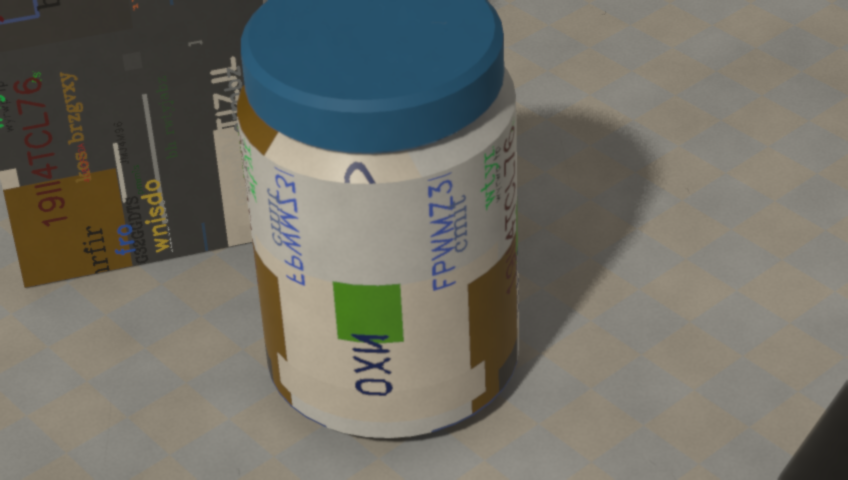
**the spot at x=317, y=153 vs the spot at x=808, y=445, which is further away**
It would be the spot at x=317, y=153.

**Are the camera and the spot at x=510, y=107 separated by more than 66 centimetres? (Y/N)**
N.

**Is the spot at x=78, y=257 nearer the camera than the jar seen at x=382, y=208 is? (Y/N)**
N.

